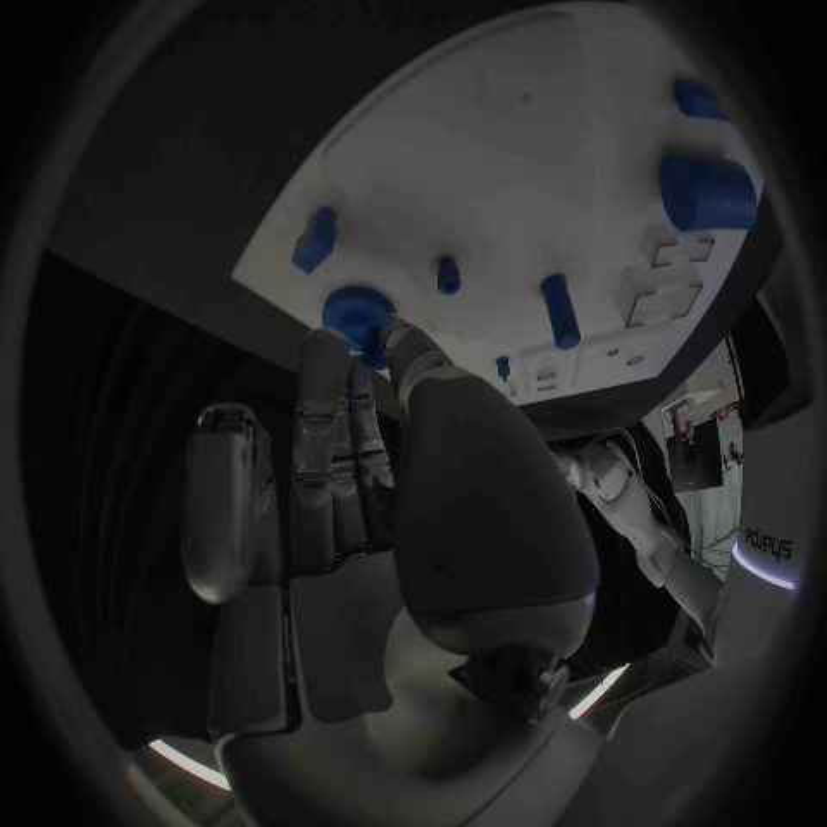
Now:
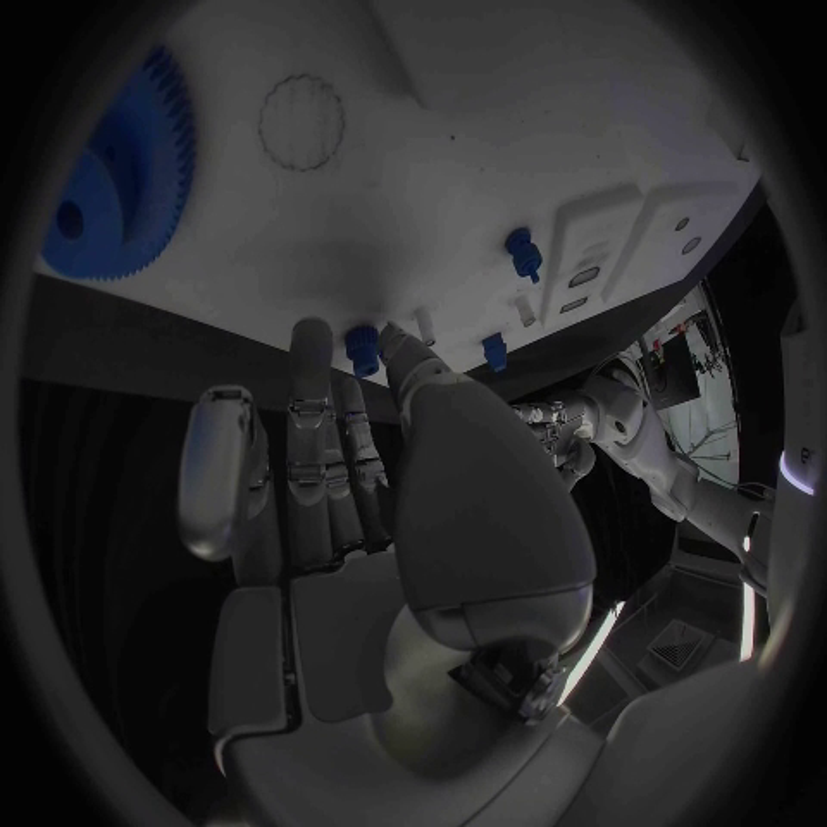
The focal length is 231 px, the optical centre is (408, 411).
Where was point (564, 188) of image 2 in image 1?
[522, 344]
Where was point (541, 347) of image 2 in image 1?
[540, 407]
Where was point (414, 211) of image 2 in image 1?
[456, 350]
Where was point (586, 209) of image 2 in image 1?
[535, 351]
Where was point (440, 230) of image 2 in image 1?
[466, 355]
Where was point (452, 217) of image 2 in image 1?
[471, 352]
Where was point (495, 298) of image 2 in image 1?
[496, 379]
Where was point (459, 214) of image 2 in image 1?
[473, 352]
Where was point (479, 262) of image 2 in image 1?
[485, 365]
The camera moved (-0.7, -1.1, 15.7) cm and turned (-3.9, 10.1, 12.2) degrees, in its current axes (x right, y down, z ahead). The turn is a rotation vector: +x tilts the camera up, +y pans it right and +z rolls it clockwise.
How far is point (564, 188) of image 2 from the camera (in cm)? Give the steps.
In image 1: (522, 344)
Lens distortion: too large to triangulate
Depth ≈ 7.0 cm
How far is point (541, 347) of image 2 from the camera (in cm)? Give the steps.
In image 1: (540, 407)
Lens distortion: too large to triangulate
Depth ≈ 26.6 cm
